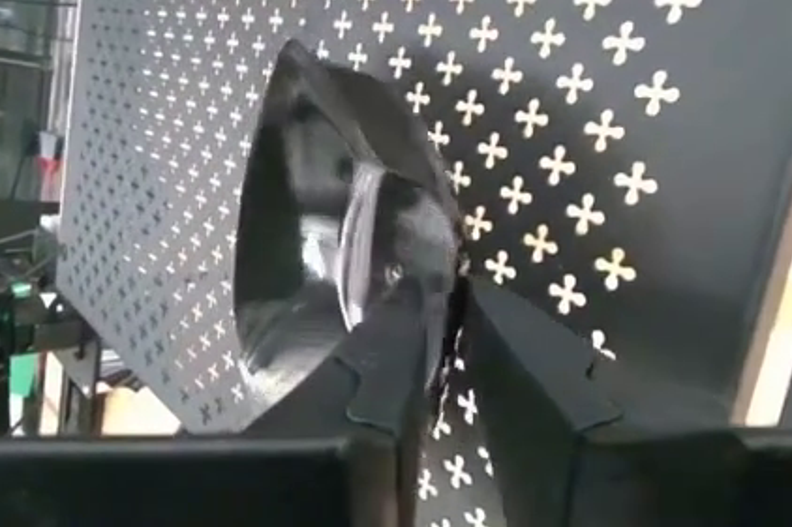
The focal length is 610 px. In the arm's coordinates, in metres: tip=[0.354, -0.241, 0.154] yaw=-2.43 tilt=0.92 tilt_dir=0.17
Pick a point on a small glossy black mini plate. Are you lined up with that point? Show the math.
Small glossy black mini plate: at (329, 214)
Where the gripper would land if lowered vertically: (523, 290)
Gap right in the picture ≈ -0.030 m
Gap up in the picture ≈ 0.015 m
Picture right, in the arm's axes = (cos(yaw), sin(yaw)) = (cos(-2.43), sin(-2.43)) = (-0.757, -0.653)
Picture up, in the arm's axes = (-sin(yaw), cos(yaw)) = (0.653, -0.757)
Move = gap right × picture right + gap up × picture up = -0.030 × (-0.757, -0.653) + 0.015 × (0.653, -0.757) = (0.033, 0.008) m
Target = tip + move = (0.354, -0.241) + (0.033, 0.008) = (0.387, -0.233) m
Distance to move = √(0.033² + 0.008²) = 0.034 m
Lined up (within 0.02 m)? 0.034 ≥ 0.02, so no
